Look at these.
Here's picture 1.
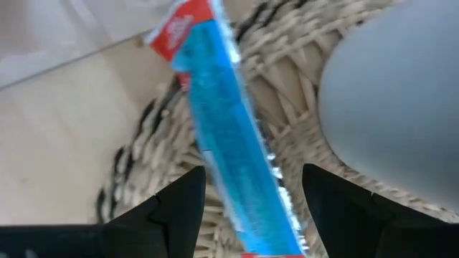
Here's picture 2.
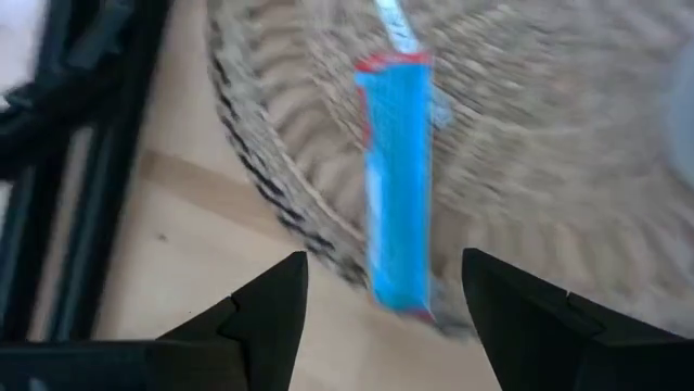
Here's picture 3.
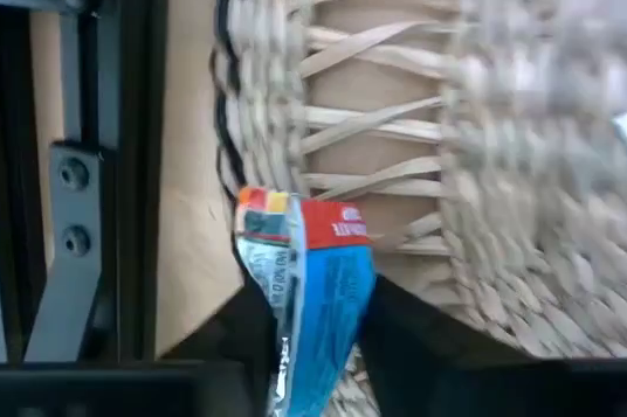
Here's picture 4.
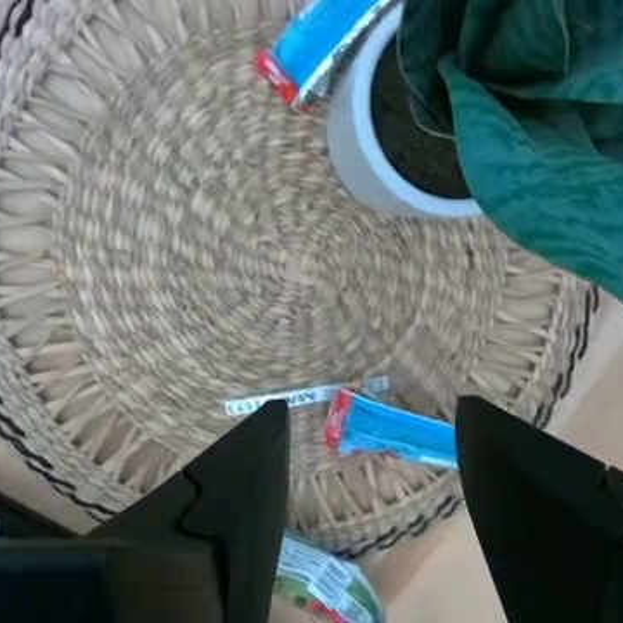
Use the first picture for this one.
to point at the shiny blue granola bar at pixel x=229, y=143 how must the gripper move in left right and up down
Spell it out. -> Left: one centimetre, up: two centimetres.
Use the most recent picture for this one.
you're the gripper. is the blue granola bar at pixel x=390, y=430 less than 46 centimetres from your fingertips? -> Yes.
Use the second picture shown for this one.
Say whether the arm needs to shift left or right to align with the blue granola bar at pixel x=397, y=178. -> Right.
